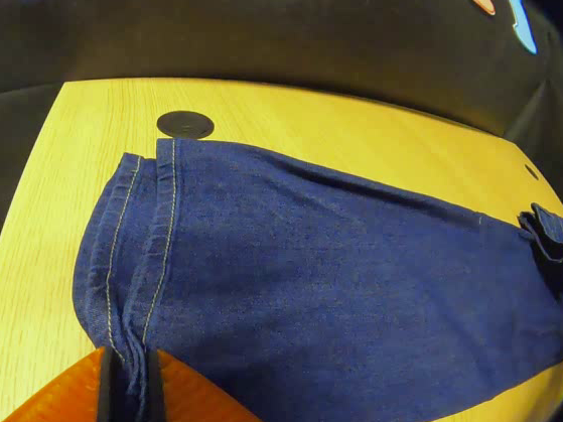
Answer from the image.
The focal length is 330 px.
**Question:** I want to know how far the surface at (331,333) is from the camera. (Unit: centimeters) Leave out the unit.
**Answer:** 14.6

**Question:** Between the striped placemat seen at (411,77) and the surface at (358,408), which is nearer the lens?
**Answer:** Striped placemat not found.

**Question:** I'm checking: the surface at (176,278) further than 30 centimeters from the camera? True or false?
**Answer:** False.

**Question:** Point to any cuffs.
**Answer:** (141,225)

